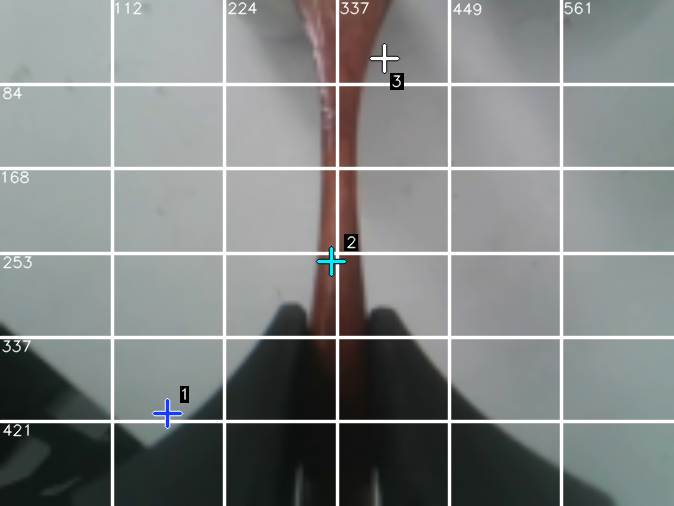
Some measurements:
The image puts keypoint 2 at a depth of 105 millimeters.
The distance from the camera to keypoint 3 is 260 millimeters.
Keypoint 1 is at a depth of 246 millimeters.
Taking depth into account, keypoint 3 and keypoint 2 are 182 millimeters apart.
